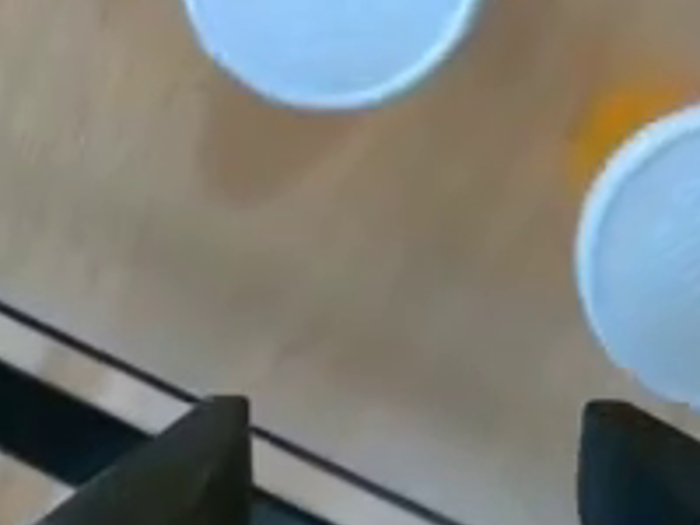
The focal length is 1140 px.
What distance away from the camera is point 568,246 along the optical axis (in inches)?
6.15

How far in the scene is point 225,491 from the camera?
87 mm

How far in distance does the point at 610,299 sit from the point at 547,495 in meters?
0.081

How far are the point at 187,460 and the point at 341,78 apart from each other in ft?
0.112

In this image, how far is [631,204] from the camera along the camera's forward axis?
0.090 meters

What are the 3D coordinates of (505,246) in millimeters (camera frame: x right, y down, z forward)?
(22, -2, 158)

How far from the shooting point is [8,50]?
163 mm

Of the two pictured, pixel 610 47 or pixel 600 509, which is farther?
pixel 610 47

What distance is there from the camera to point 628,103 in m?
0.151

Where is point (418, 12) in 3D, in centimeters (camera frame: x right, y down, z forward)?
(0.6, -2.1, 9.4)

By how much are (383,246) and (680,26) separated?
5.0cm

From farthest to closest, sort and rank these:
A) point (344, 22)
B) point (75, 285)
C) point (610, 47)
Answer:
point (75, 285) → point (610, 47) → point (344, 22)

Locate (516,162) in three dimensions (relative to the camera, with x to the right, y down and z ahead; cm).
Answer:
(2.3, -1.4, 15.5)

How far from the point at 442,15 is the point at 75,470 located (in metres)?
0.076

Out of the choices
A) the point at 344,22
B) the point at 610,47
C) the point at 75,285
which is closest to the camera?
the point at 344,22

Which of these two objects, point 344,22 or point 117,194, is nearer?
point 344,22

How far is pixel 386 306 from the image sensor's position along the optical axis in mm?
164

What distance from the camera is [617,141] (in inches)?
6.02

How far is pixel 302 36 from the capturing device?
0.096 meters

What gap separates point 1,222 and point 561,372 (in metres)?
0.086

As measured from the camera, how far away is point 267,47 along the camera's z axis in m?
0.096

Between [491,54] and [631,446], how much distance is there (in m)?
0.074
